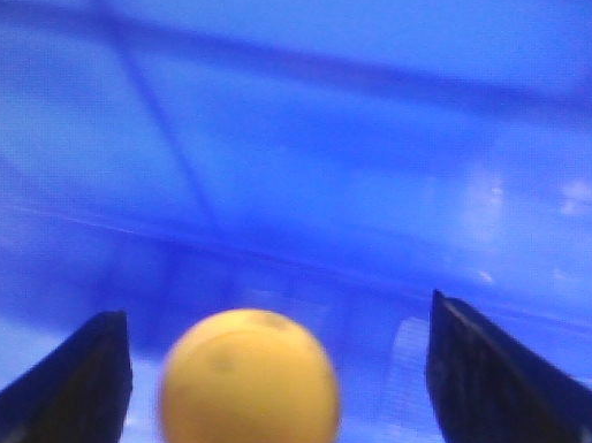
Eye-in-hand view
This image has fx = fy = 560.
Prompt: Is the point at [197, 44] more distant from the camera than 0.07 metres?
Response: Yes

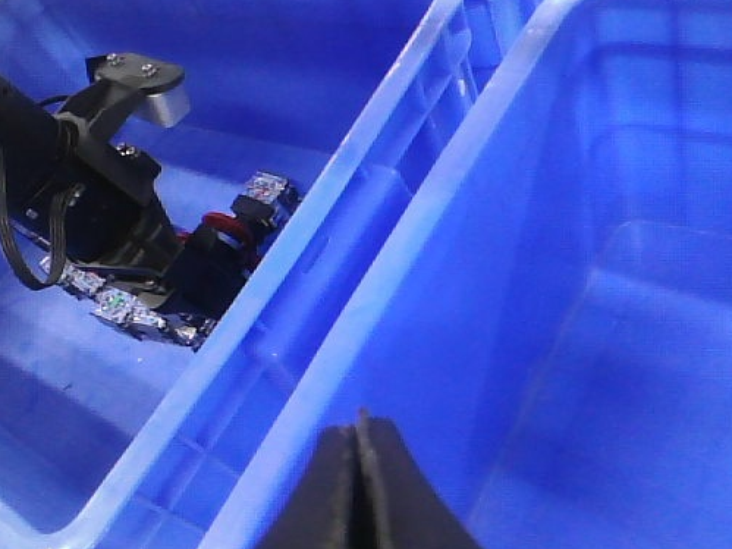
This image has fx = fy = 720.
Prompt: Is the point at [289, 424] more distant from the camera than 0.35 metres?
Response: No

